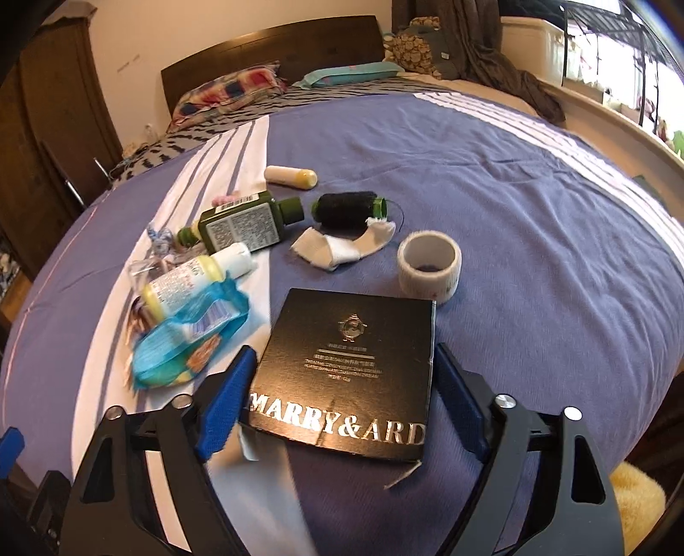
Does the point at (349, 71) or the point at (240, 214) sit farther from the camera?
Answer: the point at (349, 71)
Find the flat black cardboard box and give the pixel.
Answer: (342, 367)
